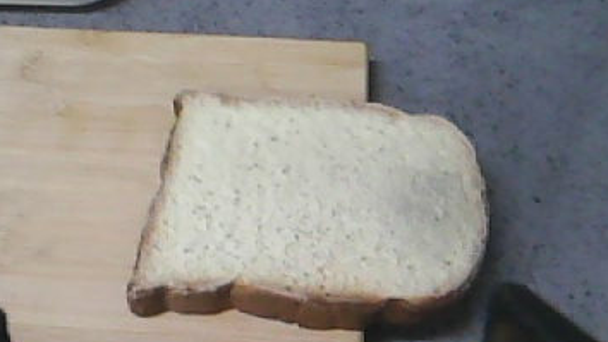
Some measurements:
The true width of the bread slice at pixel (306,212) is 5.3 in.
